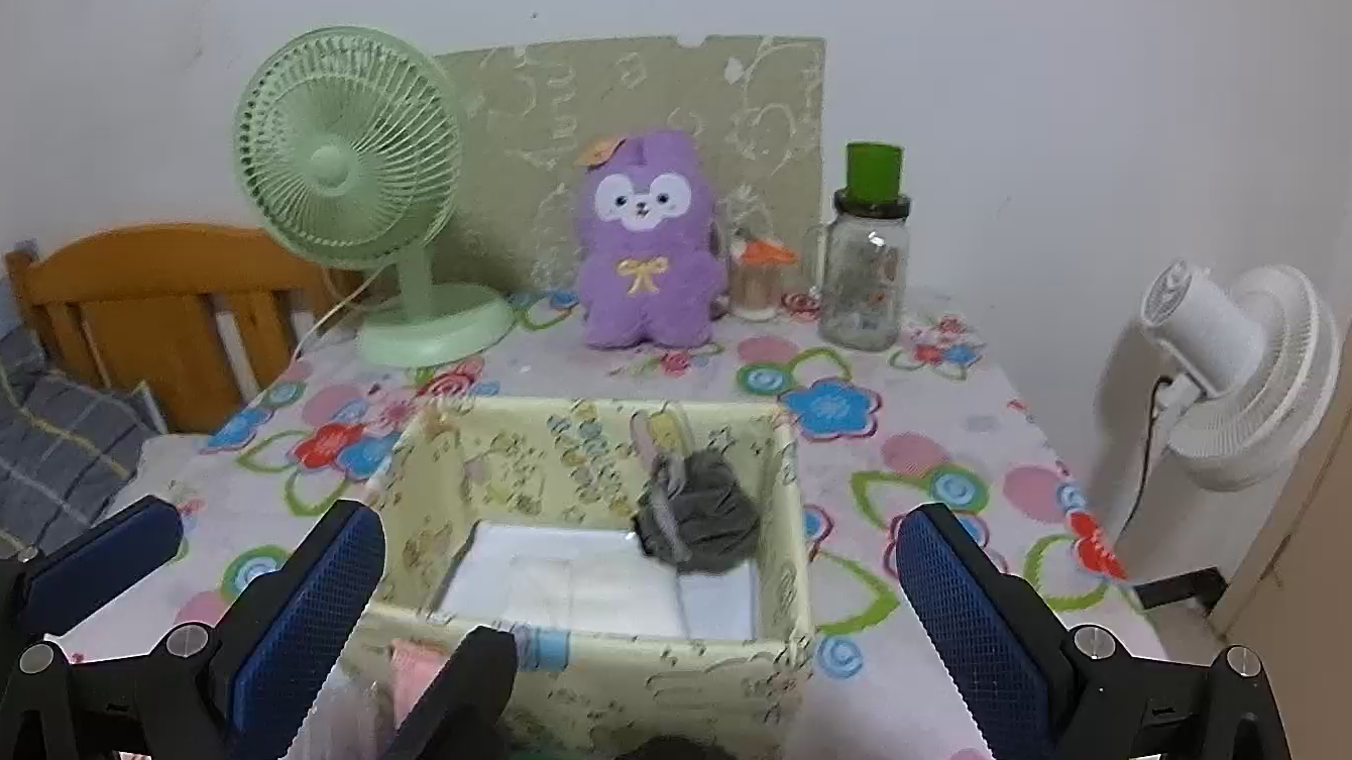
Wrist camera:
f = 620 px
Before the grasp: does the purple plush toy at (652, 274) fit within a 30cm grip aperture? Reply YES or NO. YES
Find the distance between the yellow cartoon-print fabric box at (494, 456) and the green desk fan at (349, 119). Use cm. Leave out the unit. 29.7
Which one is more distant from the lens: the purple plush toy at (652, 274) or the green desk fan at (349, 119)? purple plush toy
